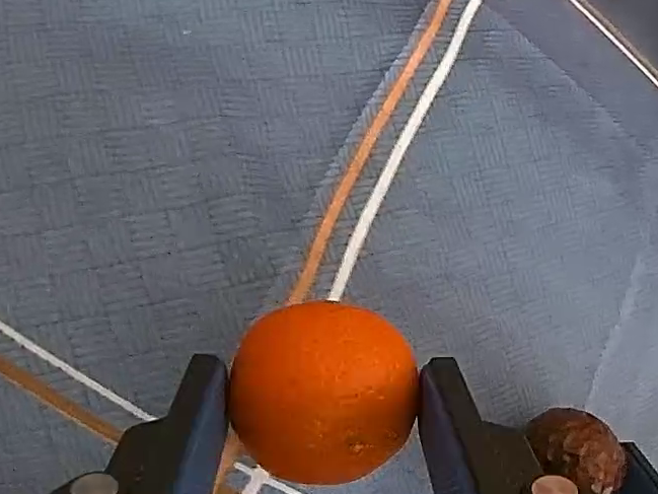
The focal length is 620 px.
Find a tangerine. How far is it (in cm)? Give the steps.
Location: (324, 378)
Opposite edges: (323, 301), (323, 483)
Apparent size = 483 - 301 = 182 px
Physical size ≈ 3.5 cm
Distance = focal length * physical size / apparent size = 620 * 3.5 / 182 = 11.9 cm
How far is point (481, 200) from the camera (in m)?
0.188
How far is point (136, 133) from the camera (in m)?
0.150
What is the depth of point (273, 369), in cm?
11.0
